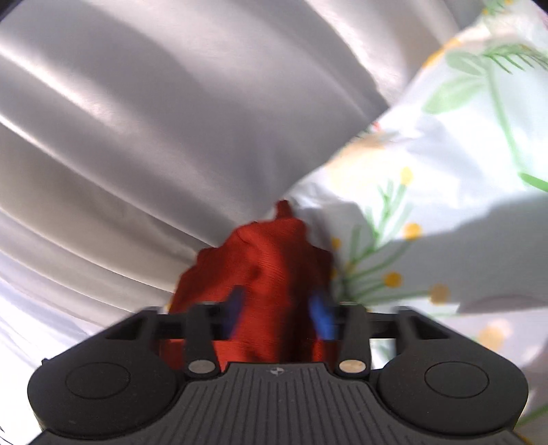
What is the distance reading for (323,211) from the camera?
22.8 cm

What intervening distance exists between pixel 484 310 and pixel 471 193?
70 millimetres

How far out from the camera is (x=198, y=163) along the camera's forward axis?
32.1 centimetres

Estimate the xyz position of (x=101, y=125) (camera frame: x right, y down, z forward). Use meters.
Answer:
(-0.229, -0.139, 0.249)

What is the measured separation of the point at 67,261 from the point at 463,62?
2.278 ft

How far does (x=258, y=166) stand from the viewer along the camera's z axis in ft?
1.101

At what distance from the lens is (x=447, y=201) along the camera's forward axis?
5.35 inches

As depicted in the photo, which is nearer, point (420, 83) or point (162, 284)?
point (420, 83)

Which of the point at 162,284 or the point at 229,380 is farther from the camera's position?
the point at 162,284

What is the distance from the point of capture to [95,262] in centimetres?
36.9

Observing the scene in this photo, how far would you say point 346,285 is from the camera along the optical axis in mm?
176

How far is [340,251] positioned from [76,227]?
0.415m

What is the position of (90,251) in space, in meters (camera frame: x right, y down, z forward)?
(-0.327, 0.033, 0.355)

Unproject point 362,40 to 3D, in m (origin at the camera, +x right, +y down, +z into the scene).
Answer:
(0.090, -0.205, 0.205)

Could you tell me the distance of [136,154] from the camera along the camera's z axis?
0.292 meters

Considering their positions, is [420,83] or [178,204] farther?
[178,204]

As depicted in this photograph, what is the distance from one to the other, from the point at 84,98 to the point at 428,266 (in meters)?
0.391

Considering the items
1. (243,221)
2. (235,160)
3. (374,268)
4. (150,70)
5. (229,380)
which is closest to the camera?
(229,380)

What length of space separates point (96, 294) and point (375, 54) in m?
0.698

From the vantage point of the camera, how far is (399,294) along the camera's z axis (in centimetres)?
14.2

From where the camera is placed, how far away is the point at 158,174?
0.322 metres

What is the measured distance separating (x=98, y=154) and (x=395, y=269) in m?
0.373

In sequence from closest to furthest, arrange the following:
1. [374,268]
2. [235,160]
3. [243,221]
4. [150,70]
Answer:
[374,268] < [150,70] < [235,160] < [243,221]
